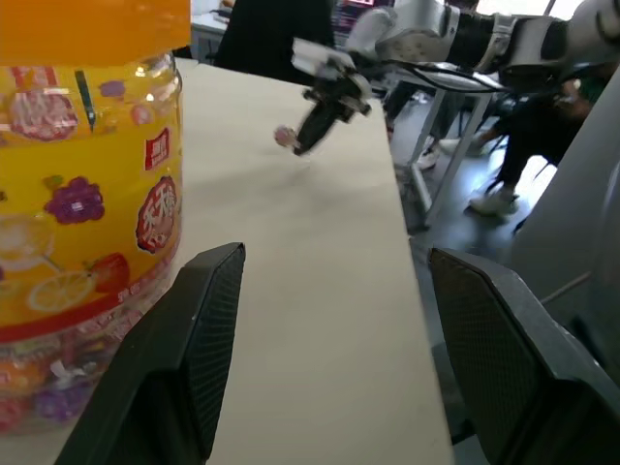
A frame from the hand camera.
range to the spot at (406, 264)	36.8 cm
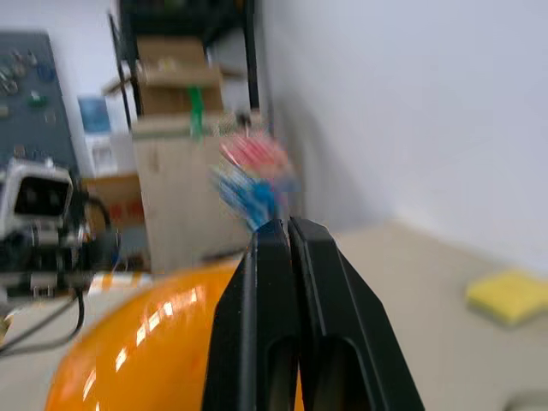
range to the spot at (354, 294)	6.6 cm
